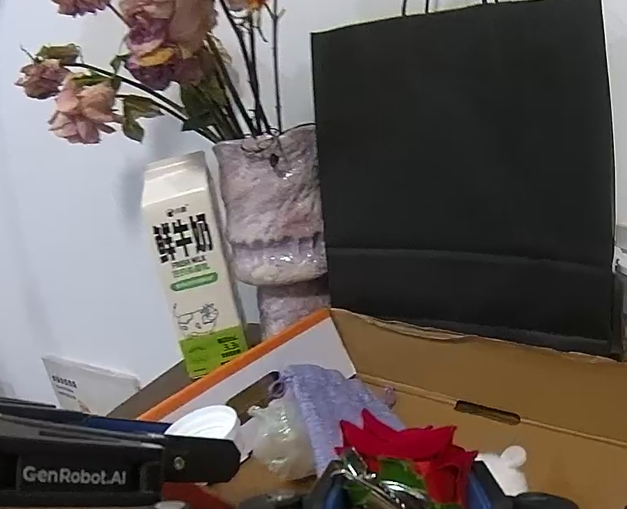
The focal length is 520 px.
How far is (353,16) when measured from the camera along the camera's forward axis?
0.507 m

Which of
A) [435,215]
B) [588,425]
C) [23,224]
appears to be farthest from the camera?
[23,224]

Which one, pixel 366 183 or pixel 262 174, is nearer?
pixel 366 183

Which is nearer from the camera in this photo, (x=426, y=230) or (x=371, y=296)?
(x=426, y=230)

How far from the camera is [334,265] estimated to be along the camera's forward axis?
47.6 centimetres

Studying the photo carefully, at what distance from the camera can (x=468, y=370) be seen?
38.8 centimetres

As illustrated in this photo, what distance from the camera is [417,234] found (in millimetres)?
420

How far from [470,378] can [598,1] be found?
0.304 meters

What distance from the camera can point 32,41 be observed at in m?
0.842

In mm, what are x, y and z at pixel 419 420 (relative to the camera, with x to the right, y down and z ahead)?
(84, 134, 394)

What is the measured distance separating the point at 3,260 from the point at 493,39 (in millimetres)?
1224

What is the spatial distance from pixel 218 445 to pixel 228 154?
35.1 cm

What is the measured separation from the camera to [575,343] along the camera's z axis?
358 millimetres

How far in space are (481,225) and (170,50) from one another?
0.944 ft

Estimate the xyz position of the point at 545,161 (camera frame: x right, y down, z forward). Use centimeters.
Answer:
(16.0, -7.2, 33.7)

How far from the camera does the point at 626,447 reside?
0.300 metres

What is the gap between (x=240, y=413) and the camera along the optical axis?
15.33 inches
